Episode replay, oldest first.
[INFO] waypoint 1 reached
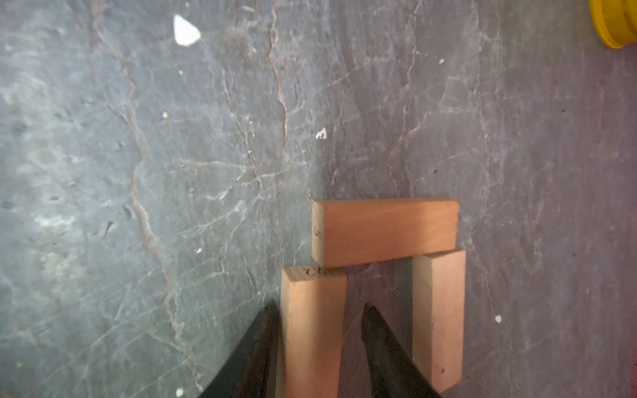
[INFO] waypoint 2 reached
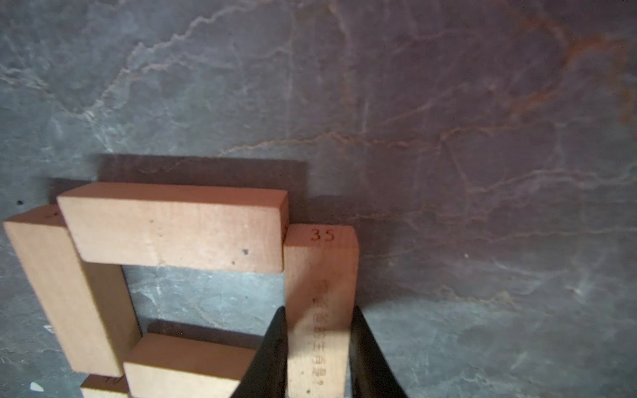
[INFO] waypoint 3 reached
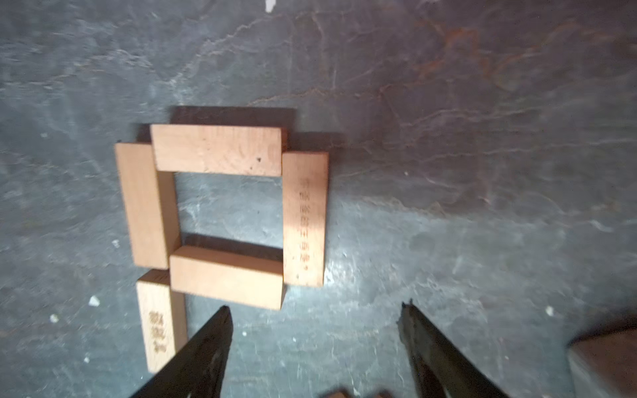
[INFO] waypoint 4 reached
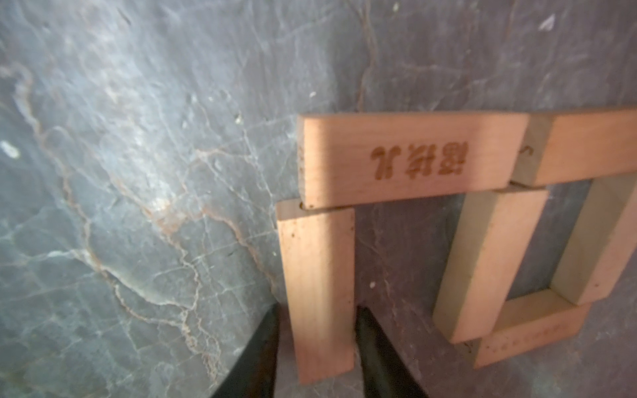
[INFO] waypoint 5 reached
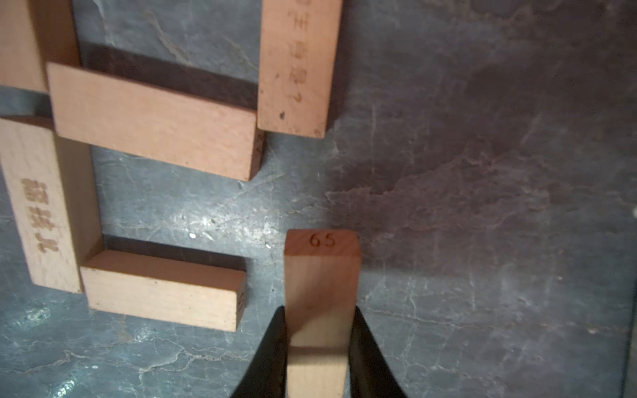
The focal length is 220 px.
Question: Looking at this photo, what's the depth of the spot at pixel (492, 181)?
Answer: The distance between the lens and the spot at pixel (492, 181) is 9.7 centimetres.

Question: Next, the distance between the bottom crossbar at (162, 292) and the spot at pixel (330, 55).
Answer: Taking depth into account, the bottom crossbar at (162, 292) and the spot at pixel (330, 55) are 12.3 centimetres apart.

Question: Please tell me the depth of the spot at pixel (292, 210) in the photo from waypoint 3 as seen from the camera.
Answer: Along the camera's viewing axis, the spot at pixel (292, 210) in the photo from waypoint 3 is 12.9 centimetres out.

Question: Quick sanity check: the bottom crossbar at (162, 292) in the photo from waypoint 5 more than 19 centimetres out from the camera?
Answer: No.

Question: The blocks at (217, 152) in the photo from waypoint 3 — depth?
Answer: The picture puts the blocks at (217, 152) in the photo from waypoint 3 at a depth of 12.6 centimetres.

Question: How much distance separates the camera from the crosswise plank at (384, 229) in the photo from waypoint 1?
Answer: Measured from the camera, the crosswise plank at (384, 229) in the photo from waypoint 1 is 10.1 centimetres away.

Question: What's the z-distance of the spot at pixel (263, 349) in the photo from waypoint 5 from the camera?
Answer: The distance between the camera and the spot at pixel (263, 349) in the photo from waypoint 5 comes out to 7.0 centimetres.

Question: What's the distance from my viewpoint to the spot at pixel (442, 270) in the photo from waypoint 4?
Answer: The spot at pixel (442, 270) in the photo from waypoint 4 sits 11.1 centimetres from the camera.

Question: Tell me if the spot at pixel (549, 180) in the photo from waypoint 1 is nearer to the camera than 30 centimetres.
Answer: Yes.

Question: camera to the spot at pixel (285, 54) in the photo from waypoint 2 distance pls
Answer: The spot at pixel (285, 54) in the photo from waypoint 2 appears at a camera distance of 6.7 centimetres.

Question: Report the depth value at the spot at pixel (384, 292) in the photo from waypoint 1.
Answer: The camera is separated from the spot at pixel (384, 292) in the photo from waypoint 1 by 12.4 centimetres.

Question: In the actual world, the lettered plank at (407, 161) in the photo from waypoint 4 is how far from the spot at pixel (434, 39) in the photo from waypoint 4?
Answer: Between the lettered plank at (407, 161) in the photo from waypoint 4 and the spot at pixel (434, 39) in the photo from waypoint 4, the distance is 4.0 centimetres.

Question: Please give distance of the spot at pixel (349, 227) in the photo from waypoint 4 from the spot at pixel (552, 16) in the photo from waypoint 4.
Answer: The estimated distance from the spot at pixel (552, 16) in the photo from waypoint 4 to the spot at pixel (349, 227) in the photo from waypoint 4 is 10.2 centimetres.

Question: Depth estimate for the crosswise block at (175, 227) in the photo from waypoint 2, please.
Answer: Measured from the camera, the crosswise block at (175, 227) in the photo from waypoint 2 is 7.5 centimetres away.

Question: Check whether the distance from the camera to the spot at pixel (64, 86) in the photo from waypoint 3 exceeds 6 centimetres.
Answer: Yes.

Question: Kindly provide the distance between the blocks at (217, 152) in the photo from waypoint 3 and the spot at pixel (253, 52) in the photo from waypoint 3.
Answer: The blocks at (217, 152) in the photo from waypoint 3 and the spot at pixel (253, 52) in the photo from waypoint 3 are 5.5 centimetres apart.

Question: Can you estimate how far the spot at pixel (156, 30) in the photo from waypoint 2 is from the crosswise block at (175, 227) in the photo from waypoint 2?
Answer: The distance of the crosswise block at (175, 227) in the photo from waypoint 2 from the spot at pixel (156, 30) in the photo from waypoint 2 is about 5.7 centimetres.

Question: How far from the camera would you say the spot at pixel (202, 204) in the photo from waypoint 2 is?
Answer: The spot at pixel (202, 204) in the photo from waypoint 2 sits 7.1 centimetres from the camera.

